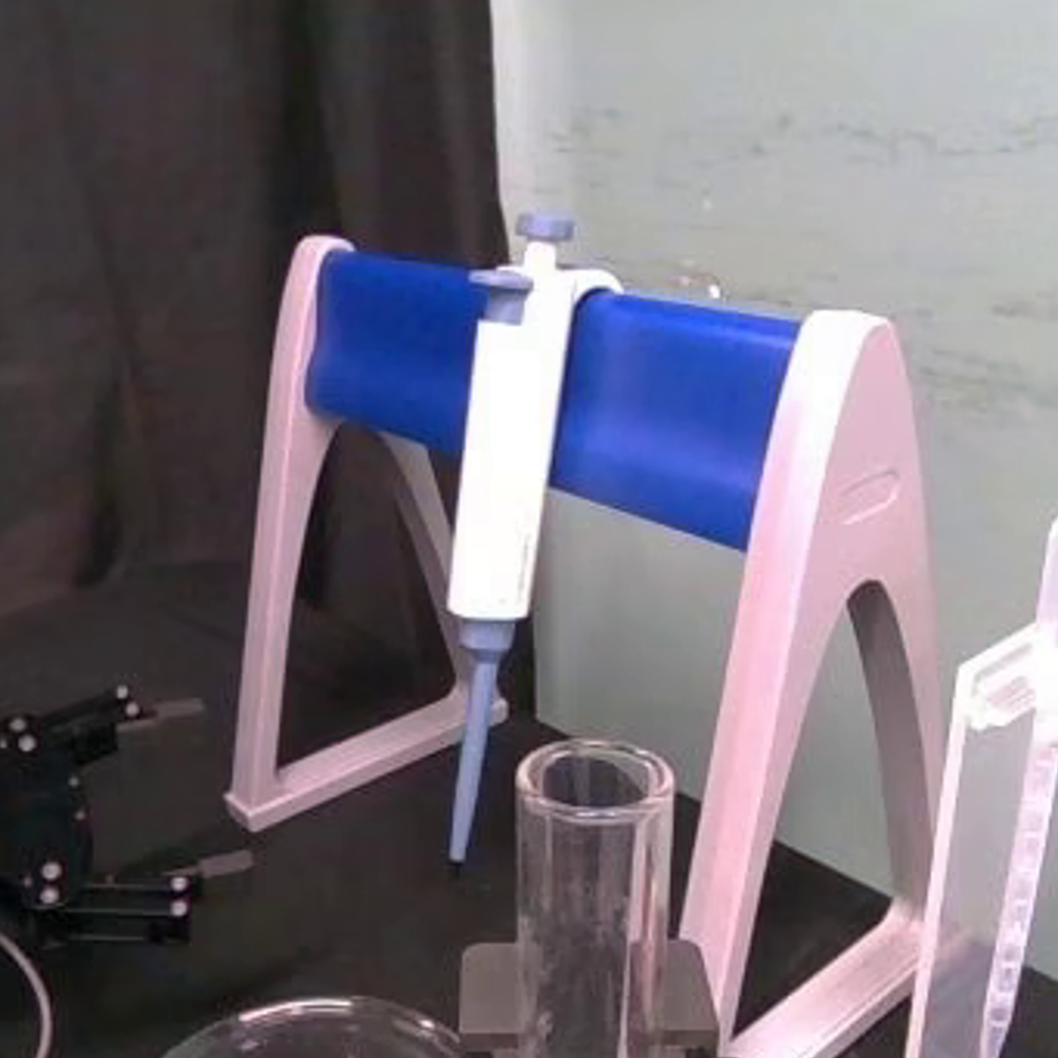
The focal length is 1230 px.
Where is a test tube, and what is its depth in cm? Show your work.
Location: (597, 1040)
Edges: (522, 988), (659, 988)
Span in pixels = 659 - 522 = 137 px
Real span ≈ 1.6 cm
Depth = focal length × real span / span in pixels = 1230 × 1.6 / 137 = 14.4 cm
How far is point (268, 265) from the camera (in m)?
0.880
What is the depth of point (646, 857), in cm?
13.9
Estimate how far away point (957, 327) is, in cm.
74.2
